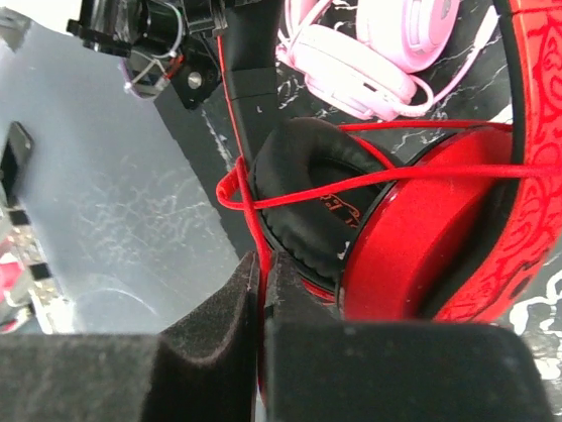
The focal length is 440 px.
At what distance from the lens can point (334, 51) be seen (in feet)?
1.070

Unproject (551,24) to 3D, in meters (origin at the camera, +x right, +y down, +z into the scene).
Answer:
(0.068, -0.046, 0.106)

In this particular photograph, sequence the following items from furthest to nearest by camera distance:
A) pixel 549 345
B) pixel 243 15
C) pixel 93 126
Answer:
pixel 93 126
pixel 549 345
pixel 243 15

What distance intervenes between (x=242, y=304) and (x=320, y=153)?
4.37 inches

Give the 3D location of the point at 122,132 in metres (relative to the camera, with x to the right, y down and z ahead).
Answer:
(-0.224, -0.111, 0.623)

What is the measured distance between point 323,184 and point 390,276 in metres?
0.059

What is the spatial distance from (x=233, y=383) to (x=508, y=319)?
381 mm

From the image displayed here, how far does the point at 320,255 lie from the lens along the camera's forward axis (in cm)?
16.6

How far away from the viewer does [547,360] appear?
1.167 ft

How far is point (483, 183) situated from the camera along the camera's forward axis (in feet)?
0.446

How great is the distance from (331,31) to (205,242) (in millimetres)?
312

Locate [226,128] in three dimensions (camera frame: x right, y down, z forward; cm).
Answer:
(-6.4, -9.7, 51.9)

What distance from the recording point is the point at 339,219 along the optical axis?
17.4 cm

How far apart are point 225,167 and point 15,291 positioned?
537 millimetres

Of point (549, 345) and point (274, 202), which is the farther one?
point (549, 345)

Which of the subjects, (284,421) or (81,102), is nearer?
(284,421)

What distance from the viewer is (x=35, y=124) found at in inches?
29.34

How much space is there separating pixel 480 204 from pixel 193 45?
0.474 m

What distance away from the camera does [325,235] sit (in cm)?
16.8

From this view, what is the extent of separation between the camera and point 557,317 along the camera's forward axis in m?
0.349

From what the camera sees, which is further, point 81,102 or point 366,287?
point 81,102

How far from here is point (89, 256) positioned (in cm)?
69.5

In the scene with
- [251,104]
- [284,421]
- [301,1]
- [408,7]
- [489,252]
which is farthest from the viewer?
[301,1]
